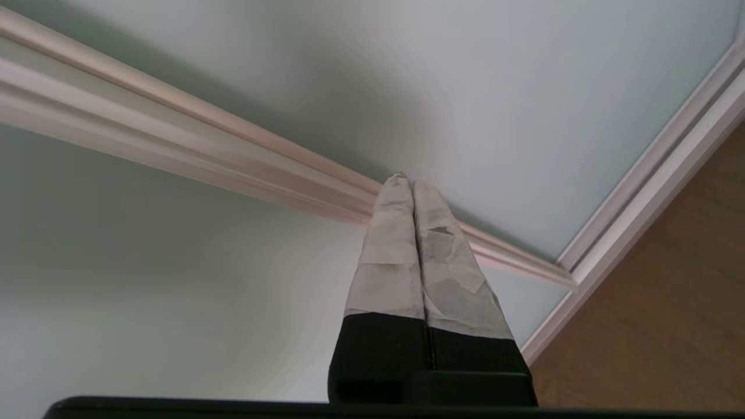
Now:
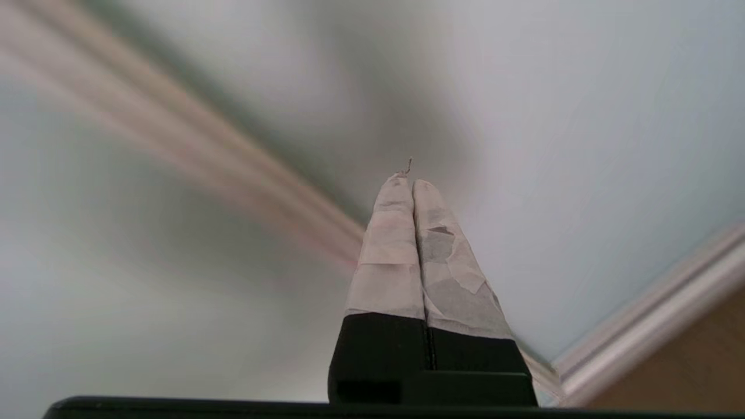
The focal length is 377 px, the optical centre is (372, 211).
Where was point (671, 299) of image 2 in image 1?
[646, 184]
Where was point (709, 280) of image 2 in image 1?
[680, 155]
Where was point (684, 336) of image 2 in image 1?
[664, 217]
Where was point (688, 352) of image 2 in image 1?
[670, 232]
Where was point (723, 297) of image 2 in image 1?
[696, 168]
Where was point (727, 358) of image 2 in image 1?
[707, 227]
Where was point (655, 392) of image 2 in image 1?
[645, 278]
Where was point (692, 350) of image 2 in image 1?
[674, 228]
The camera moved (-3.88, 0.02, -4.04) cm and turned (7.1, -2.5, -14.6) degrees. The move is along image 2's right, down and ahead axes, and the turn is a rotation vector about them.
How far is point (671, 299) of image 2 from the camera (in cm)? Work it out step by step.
In image 1: (646, 184)
Lens distortion: small
With the camera's turn undone = (646, 184) rotated by (-7.1, 2.5, 14.6) degrees = (667, 305)
Parallax in y = 305 - 299 = 6 px, too small to triangulate
Estimated depth: about 59.3 cm
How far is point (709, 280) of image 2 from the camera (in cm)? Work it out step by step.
In image 1: (680, 155)
Lens distortion: small
With the camera's turn undone = (680, 155) rotated by (-7.1, 2.5, 14.6) degrees = (707, 285)
Parallax in y = 285 - 280 = 5 px, too small to triangulate
Estimated depth: about 57.9 cm
